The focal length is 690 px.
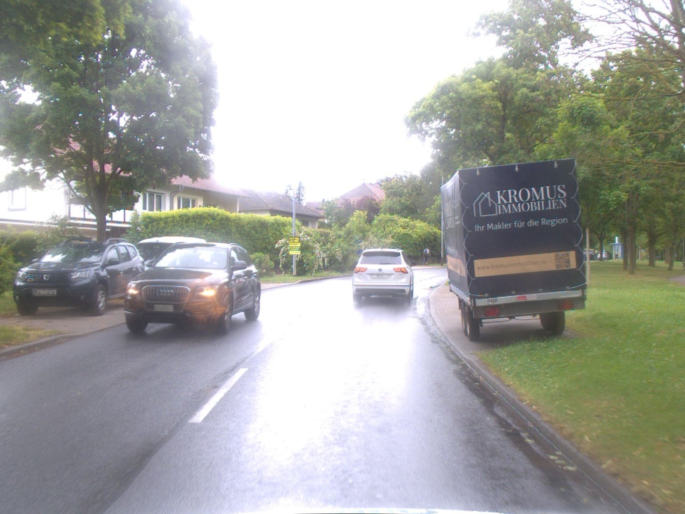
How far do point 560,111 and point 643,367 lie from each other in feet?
63.8

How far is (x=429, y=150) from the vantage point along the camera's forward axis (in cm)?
3066

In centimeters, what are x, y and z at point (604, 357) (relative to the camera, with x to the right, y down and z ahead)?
(341, 124, 897)

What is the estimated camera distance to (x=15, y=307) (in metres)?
16.5

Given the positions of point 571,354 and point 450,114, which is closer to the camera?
point 571,354

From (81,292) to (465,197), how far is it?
8.46 m

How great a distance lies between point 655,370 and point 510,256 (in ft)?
11.2

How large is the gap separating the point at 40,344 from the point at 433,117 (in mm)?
22329

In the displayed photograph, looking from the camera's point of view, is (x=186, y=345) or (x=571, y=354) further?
(x=186, y=345)

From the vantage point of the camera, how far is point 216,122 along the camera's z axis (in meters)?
22.7

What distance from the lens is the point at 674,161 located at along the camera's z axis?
46.7 ft

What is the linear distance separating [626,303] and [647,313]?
253cm

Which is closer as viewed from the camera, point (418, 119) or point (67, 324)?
point (67, 324)

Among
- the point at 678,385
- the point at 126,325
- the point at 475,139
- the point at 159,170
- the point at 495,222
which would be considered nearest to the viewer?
the point at 678,385

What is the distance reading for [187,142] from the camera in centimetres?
2089

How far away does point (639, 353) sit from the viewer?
8.83m

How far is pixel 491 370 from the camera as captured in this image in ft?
29.6

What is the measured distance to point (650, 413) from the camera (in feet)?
20.2

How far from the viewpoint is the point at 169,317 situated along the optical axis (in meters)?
12.9

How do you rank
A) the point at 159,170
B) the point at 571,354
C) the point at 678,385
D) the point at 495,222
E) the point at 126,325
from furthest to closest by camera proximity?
1. the point at 159,170
2. the point at 126,325
3. the point at 495,222
4. the point at 571,354
5. the point at 678,385

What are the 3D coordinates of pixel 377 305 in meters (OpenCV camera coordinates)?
(1.04, 1.37, 20.55)

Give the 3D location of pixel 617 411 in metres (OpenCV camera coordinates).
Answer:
(2.54, 1.35, 6.37)

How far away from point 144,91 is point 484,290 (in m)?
13.0
